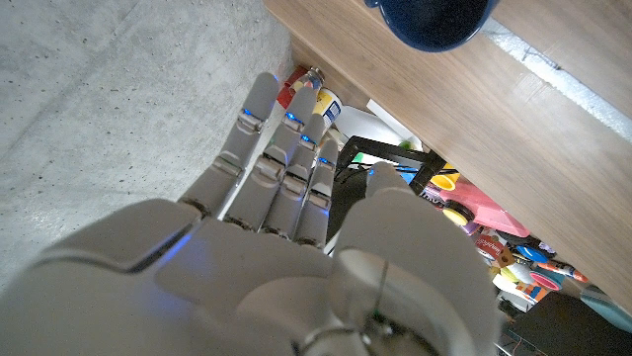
Input: From the camera, how far is the spot at column 195, row 44?
Output: About 41.8 centimeters.
Input: How far is the spot at column 335, row 89 from where the picture was taken?
Output: About 74.0 centimeters.
Input: Distance from the spot at column 195, row 44 to the spot at column 335, row 89?
Output: About 44.4 centimeters.
Input: I'm trying to tell which is farther from the camera, the spot at column 117, row 125 or the spot at column 439, row 153.
Output: The spot at column 439, row 153.
Input: What's the depth to the spot at column 424, row 71?
Output: About 33.1 centimeters.
Input: Estimate the camera's range to the spot at column 80, row 135.
Output: About 35.0 centimeters.
Input: is the camera less than 50 centimeters away from the spot at column 547, row 283
(Y/N)
Output: N.
